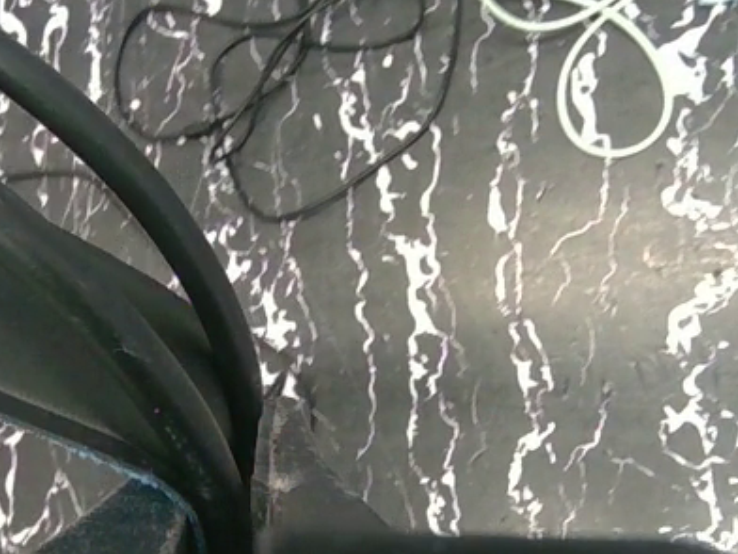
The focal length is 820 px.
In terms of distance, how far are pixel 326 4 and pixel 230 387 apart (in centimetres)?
47.6

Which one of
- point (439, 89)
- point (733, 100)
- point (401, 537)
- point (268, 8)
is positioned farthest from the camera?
point (268, 8)

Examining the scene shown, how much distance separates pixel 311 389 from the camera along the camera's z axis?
53.8cm

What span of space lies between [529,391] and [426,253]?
0.106 m

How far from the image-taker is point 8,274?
0.277ft

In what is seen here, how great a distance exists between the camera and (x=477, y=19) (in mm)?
526

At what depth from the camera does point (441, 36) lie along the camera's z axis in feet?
1.744

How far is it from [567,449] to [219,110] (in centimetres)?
32.1

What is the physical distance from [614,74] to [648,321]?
5.74 inches

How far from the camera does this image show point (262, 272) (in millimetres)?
553

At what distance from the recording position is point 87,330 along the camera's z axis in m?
0.087

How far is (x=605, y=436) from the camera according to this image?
0.487 m

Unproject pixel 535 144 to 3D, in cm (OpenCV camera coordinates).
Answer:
(9.9, -8.0, 51.1)

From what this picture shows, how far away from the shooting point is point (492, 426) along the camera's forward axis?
1.656 ft

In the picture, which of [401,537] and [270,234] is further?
[270,234]

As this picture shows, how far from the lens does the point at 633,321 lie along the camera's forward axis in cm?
48.8

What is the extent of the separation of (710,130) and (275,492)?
1.486ft

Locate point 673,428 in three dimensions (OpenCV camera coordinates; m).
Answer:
(0.171, 0.087, 0.478)

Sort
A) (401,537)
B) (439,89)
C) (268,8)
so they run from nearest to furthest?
(401,537), (439,89), (268,8)

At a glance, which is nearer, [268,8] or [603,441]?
[603,441]

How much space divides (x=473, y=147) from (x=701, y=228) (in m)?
0.139

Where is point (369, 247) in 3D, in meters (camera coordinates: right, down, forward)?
(-0.001, -0.018, 0.534)

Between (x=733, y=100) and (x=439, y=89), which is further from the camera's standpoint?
(x=439, y=89)
